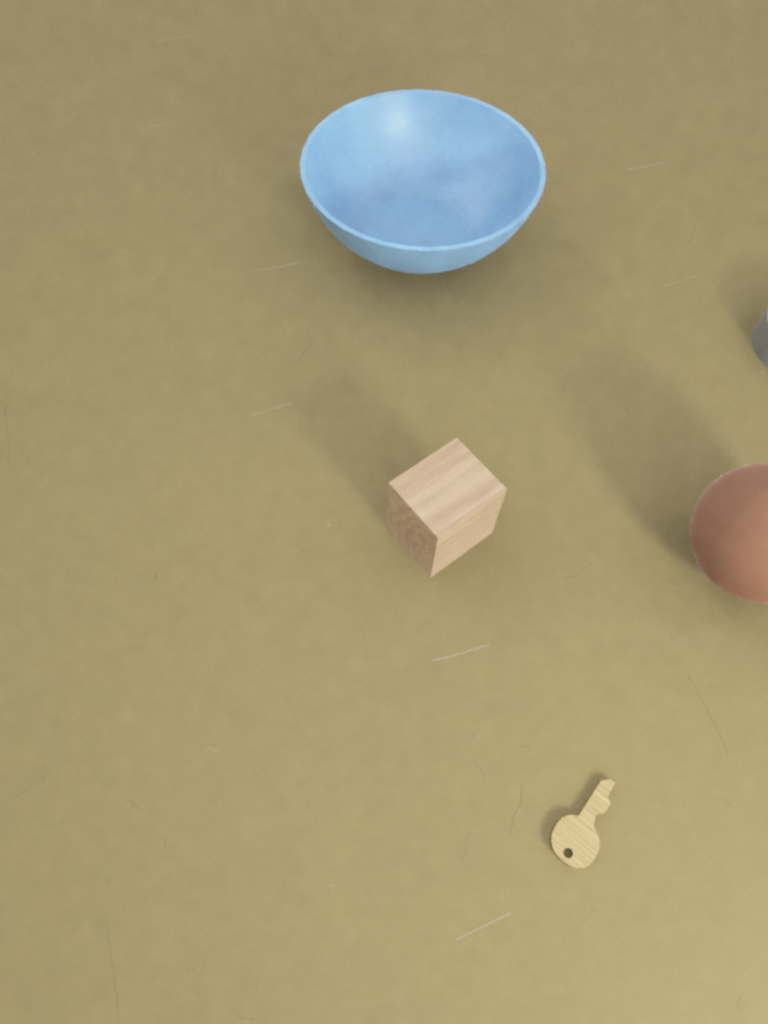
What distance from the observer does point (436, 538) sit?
12.43 inches

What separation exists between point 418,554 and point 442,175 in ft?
0.936

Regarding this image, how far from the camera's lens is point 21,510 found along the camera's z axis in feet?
1.209

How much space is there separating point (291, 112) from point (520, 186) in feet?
0.655

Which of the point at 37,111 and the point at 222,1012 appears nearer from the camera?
the point at 222,1012

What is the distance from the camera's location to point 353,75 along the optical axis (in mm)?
552

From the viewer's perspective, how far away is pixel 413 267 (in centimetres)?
41.3

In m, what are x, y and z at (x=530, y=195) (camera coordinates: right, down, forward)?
(0.090, -0.194, 0.431)

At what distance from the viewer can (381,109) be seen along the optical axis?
0.463 metres

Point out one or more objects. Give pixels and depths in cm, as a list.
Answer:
- key (581,829): 29.8 cm

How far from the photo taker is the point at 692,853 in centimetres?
29.8

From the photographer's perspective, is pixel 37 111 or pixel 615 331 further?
pixel 37 111

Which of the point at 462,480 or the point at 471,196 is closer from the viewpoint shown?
the point at 462,480

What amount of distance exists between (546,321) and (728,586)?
197 millimetres

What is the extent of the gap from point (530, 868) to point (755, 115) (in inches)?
21.96

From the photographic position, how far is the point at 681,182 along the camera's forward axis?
1.636 feet

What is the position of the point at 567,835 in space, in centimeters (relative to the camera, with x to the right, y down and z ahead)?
(7.7, 13.7, 29.7)

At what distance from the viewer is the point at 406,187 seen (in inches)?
19.04
